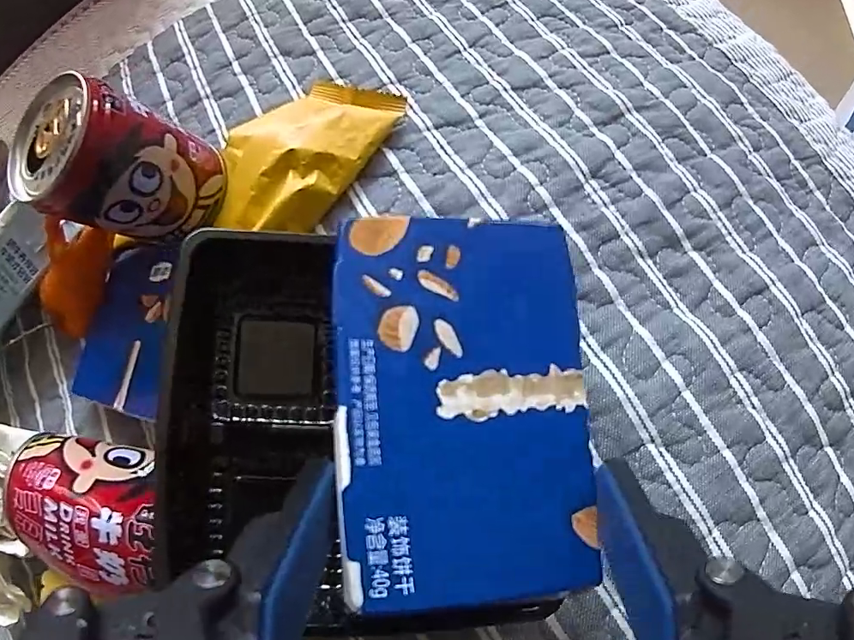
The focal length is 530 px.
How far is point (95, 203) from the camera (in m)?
0.145
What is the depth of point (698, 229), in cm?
20.6
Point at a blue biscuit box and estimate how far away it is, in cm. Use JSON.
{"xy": [461, 420], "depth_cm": 11.2}
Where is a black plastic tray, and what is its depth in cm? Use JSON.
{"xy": [232, 443], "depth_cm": 14.4}
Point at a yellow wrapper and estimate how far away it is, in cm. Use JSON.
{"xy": [290, 161], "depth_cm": 20.2}
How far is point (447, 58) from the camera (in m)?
0.238
